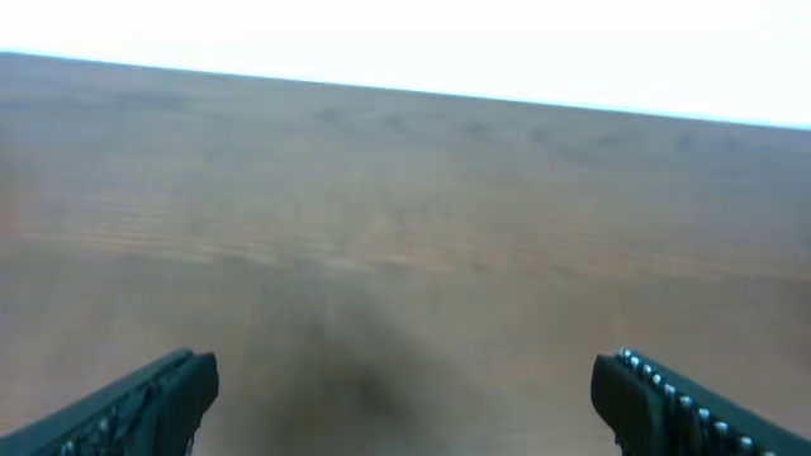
Input: From the tips of the fingers, how far is it to the wooden board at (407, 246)? Answer in a sentence.
Output: Measured from the fingertips, the wooden board is 29.7 cm away.
